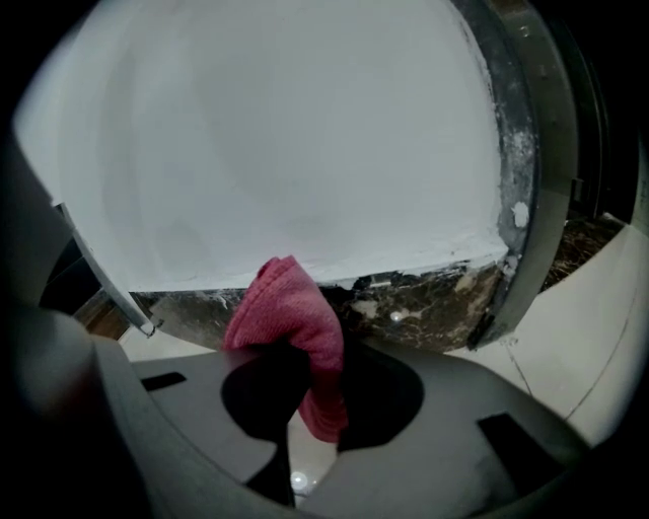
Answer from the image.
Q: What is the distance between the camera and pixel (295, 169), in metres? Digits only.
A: 0.075
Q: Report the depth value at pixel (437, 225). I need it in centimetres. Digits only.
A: 7.3
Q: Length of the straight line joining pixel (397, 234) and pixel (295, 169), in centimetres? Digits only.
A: 6.6
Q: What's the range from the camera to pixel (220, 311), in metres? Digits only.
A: 0.123
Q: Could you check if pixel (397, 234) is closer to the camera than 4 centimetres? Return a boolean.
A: False
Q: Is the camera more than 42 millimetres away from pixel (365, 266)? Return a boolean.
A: True
